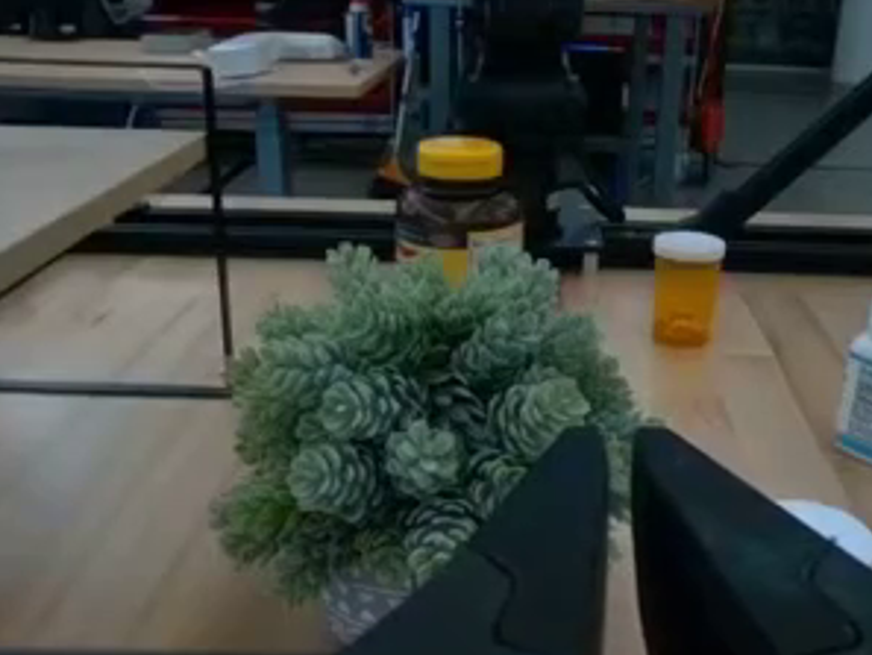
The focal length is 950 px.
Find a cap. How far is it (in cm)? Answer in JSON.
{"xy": [456, 157], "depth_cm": 51.4}
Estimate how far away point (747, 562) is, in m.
0.073
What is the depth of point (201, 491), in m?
0.441
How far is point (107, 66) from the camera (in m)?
2.272
